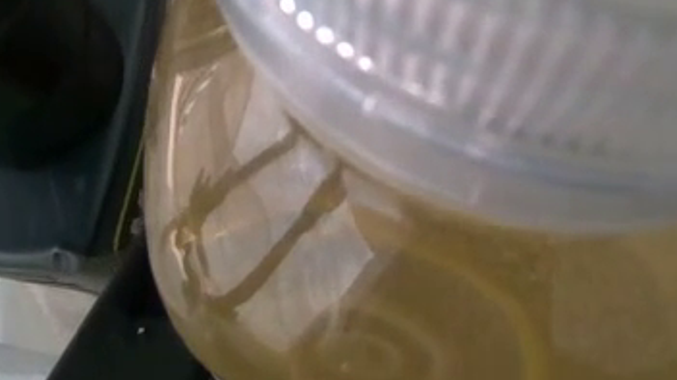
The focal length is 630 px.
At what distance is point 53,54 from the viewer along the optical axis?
0.09 m

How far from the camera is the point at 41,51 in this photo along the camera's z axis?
83 mm

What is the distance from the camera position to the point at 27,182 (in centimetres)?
10.3

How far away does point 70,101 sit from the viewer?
3.72 inches

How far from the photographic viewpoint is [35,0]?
78mm

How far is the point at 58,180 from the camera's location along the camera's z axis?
0.10 metres

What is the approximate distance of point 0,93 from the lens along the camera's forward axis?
8.3cm

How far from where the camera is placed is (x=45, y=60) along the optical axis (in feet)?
0.28

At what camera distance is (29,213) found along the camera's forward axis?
0.10 m

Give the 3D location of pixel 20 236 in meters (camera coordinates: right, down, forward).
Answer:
(-0.051, 0.007, 0.103)
